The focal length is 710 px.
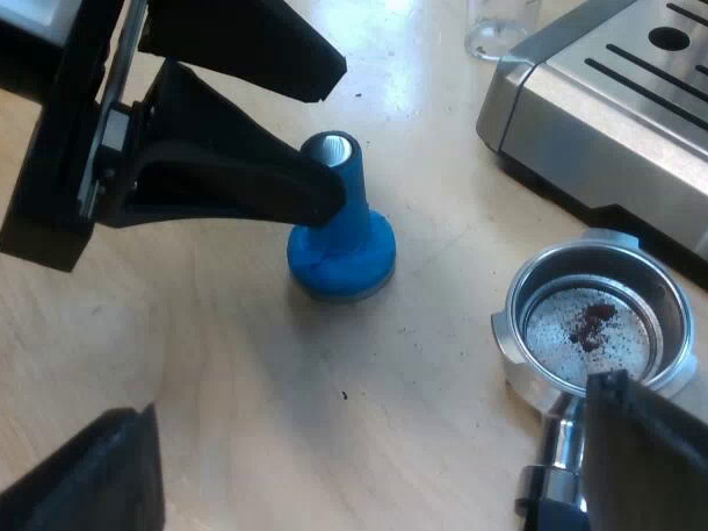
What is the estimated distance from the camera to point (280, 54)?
0.868ft

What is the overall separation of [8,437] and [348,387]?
0.139 metres

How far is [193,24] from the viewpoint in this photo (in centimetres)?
25.4

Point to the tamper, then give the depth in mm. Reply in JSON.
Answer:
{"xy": [340, 246], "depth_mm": 308}

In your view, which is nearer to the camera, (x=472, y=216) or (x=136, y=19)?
(x=136, y=19)

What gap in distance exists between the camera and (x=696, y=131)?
0.295m

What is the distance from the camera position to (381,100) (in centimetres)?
40.6

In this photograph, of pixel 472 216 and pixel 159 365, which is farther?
pixel 472 216

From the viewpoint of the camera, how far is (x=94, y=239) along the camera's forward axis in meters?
0.352

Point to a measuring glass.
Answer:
(499, 20)

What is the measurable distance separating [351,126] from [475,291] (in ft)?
0.420

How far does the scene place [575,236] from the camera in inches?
13.31

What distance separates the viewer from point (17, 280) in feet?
1.113

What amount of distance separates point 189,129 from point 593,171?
193mm

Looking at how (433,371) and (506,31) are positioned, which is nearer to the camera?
(433,371)

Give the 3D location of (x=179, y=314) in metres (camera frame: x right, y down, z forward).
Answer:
(-0.079, 0.022, 0.322)

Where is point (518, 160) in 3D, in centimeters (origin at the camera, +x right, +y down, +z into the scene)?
(7.9, -5.0, 34.4)

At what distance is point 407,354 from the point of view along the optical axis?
302 millimetres

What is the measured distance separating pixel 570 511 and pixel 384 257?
136mm
